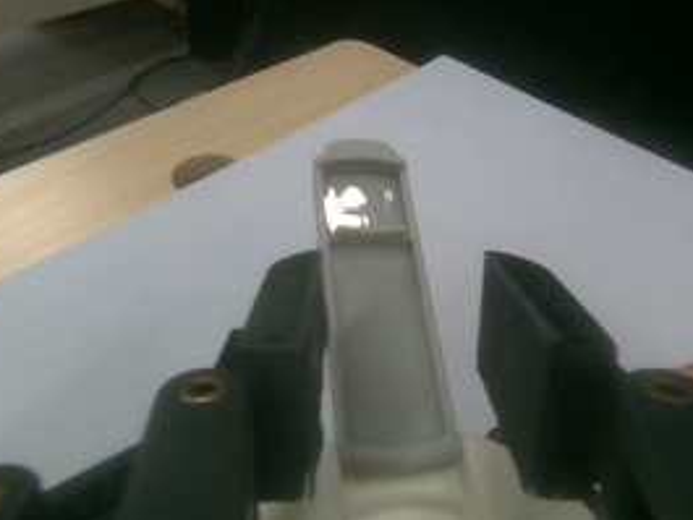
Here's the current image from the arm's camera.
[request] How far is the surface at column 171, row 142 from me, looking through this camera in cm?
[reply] 39.7cm
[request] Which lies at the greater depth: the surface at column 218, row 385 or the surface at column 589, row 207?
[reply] the surface at column 589, row 207
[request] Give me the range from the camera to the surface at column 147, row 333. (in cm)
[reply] 26.0cm
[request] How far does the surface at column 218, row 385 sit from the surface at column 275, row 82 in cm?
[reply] 43.1cm
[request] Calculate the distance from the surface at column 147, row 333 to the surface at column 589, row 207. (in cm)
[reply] 28.0cm
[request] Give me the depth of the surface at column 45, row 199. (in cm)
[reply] 34.2cm
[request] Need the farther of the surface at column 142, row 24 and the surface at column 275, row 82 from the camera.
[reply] the surface at column 142, row 24
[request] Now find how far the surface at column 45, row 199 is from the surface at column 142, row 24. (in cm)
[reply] 175.6cm
